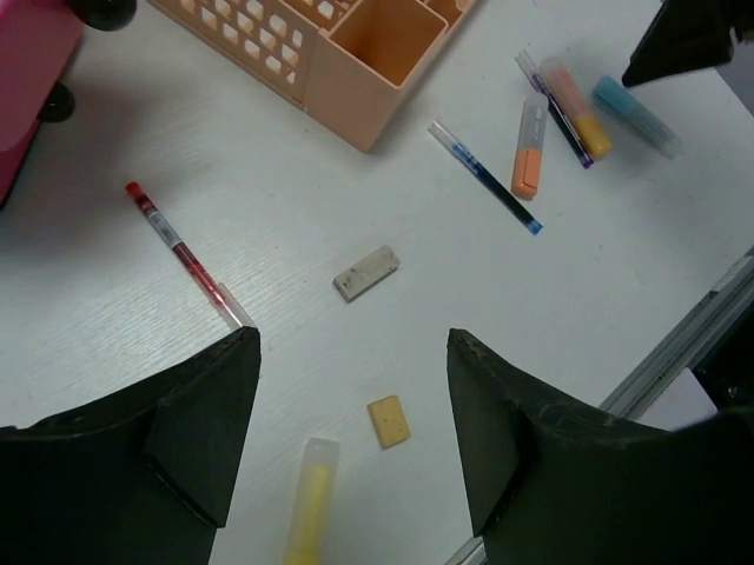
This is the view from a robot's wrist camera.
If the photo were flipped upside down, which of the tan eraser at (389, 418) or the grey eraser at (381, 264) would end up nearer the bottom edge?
the grey eraser

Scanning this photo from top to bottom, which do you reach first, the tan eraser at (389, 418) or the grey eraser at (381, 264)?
the grey eraser

